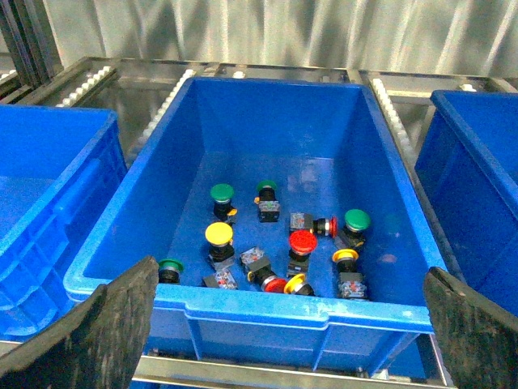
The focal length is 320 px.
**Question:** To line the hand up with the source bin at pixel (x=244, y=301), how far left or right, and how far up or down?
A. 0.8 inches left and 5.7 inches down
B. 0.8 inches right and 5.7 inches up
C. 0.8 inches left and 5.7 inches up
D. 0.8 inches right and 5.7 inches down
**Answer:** A

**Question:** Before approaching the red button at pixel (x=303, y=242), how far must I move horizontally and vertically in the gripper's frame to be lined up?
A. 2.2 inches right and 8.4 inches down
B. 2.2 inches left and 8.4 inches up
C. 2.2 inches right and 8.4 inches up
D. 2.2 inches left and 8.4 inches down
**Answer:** A

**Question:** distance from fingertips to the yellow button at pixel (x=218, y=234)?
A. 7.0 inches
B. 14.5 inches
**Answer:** B

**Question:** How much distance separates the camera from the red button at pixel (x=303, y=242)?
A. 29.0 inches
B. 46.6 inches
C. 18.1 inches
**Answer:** C

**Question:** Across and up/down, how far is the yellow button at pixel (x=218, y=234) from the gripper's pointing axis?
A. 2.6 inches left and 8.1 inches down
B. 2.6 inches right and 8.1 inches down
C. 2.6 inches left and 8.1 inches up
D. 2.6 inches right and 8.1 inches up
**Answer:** A

